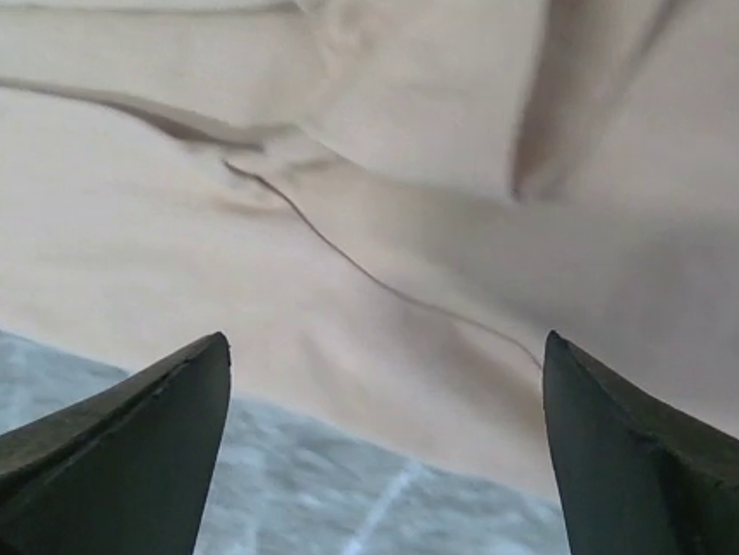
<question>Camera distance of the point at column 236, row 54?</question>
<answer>0.200 metres</answer>
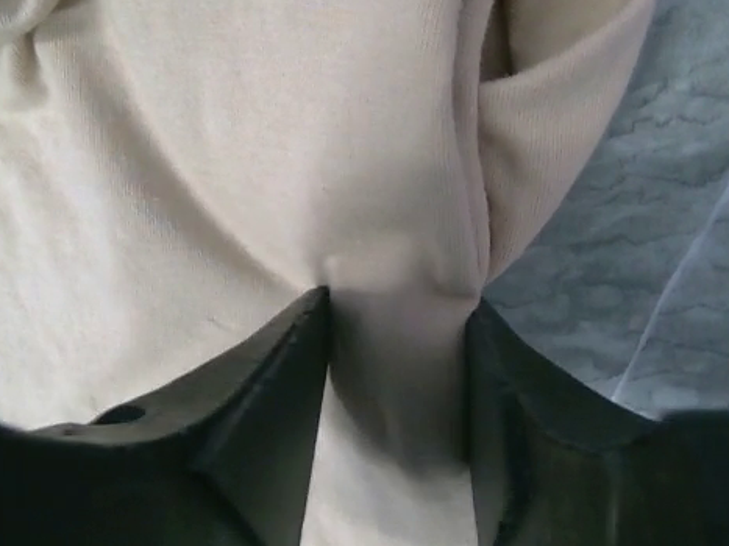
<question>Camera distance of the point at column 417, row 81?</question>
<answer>0.104 metres</answer>
